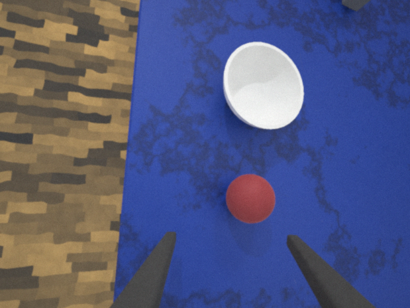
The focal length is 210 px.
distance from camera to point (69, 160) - 37.3 in
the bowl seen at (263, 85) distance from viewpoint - 8.4 in
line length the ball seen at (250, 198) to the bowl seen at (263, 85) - 4.7 in
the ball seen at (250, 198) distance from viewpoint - 6.1 in
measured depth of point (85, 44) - 40.6 in
